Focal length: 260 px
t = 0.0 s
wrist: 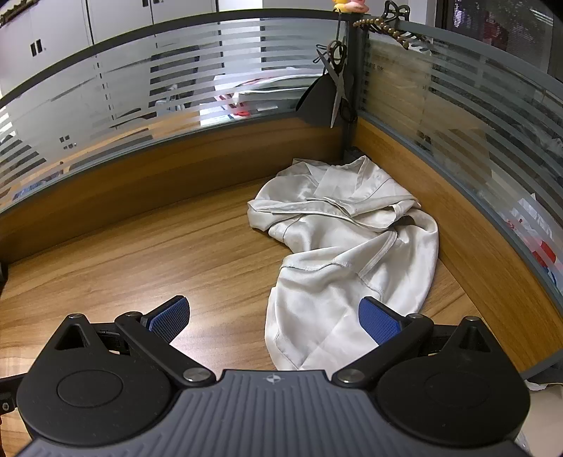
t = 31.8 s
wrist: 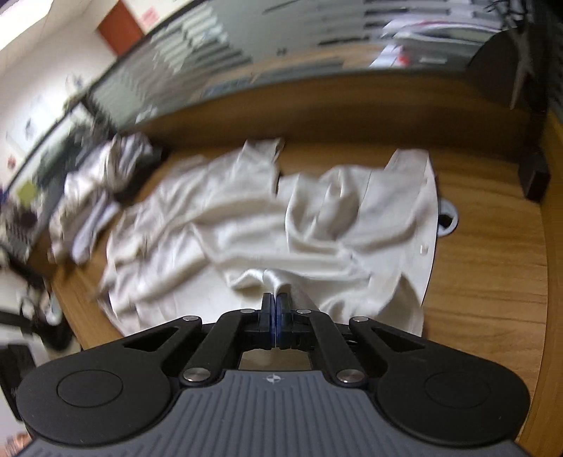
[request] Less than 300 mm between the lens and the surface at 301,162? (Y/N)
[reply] N.
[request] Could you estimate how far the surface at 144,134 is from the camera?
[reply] 650 mm.
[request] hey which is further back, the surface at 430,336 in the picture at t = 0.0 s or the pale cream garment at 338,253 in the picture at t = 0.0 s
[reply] The pale cream garment at 338,253 in the picture at t = 0.0 s.
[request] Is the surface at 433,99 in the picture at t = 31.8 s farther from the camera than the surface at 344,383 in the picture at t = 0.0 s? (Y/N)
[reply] Y.
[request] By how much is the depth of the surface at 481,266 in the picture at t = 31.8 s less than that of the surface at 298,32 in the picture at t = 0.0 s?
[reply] 104 mm.
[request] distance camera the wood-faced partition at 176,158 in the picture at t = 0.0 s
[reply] 388 mm.
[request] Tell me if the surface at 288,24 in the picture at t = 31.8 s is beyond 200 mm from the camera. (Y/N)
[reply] Y.
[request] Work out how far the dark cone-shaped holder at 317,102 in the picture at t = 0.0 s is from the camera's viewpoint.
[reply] 408 mm.
